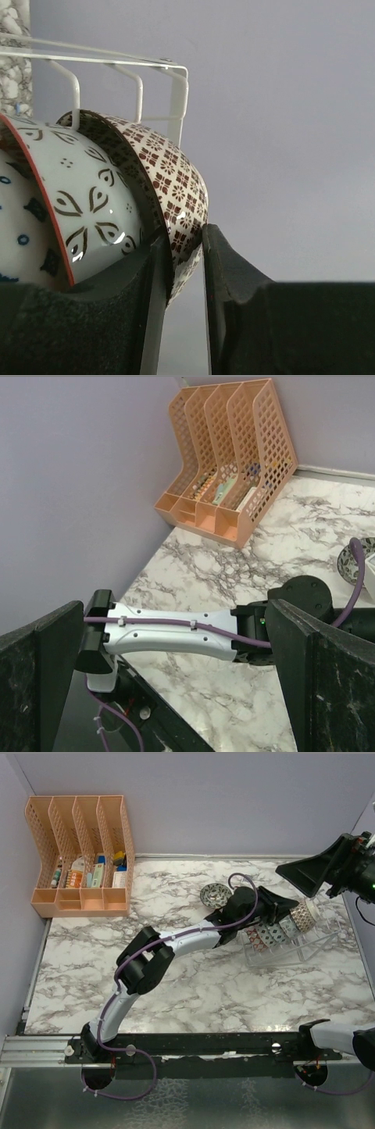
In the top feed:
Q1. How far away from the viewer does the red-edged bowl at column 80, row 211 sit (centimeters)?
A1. Close to 10.1 centimeters.

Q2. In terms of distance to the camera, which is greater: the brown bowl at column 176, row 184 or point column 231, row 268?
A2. The brown bowl at column 176, row 184 is the more distant one.

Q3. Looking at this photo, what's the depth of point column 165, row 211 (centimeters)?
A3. 12.4 centimeters or so.

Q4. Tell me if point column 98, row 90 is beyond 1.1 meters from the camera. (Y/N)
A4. N

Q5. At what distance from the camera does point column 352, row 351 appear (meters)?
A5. It's about 0.029 meters away.

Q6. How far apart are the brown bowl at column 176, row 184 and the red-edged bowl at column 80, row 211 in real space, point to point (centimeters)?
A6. I get 4.5 centimeters.

